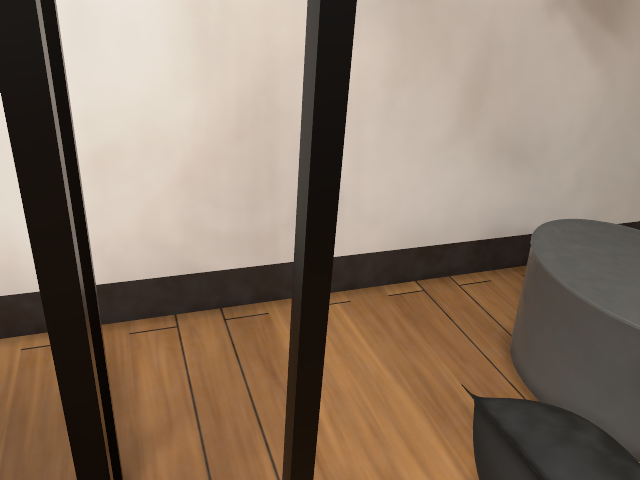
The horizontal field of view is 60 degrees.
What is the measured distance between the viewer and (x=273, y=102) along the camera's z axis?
4.922ft

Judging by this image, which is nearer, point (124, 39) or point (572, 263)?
point (124, 39)

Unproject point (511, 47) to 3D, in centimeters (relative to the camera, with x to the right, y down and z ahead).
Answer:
(58.1, -58.4, 167.2)

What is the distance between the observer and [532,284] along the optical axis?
146.8cm

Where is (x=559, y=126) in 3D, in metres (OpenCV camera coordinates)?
(0.815, -0.386, 1.877)

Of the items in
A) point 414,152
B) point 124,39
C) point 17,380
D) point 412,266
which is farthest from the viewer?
point 412,266

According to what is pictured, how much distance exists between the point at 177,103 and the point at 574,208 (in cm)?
150.3

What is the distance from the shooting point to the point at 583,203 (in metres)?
2.088

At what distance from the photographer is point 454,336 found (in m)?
1.701

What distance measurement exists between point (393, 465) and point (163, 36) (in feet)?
3.756

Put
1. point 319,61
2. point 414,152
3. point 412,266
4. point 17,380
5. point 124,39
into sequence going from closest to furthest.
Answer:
point 319,61, point 124,39, point 17,380, point 414,152, point 412,266

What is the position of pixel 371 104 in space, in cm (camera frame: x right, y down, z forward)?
(15.0, -39.3, 160.2)

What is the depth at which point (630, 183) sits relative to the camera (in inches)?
83.65

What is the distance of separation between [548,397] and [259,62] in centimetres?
115.2

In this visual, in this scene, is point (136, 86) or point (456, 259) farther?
point (456, 259)

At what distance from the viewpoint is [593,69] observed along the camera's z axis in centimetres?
181.5

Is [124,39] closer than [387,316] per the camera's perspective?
Yes

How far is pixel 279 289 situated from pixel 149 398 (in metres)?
0.558

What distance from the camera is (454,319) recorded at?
178.2 centimetres

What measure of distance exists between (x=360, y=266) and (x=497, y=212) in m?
0.537

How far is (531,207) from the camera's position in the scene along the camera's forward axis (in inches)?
78.97

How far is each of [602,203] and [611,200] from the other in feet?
0.139

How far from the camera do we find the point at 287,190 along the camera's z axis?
1.638 metres
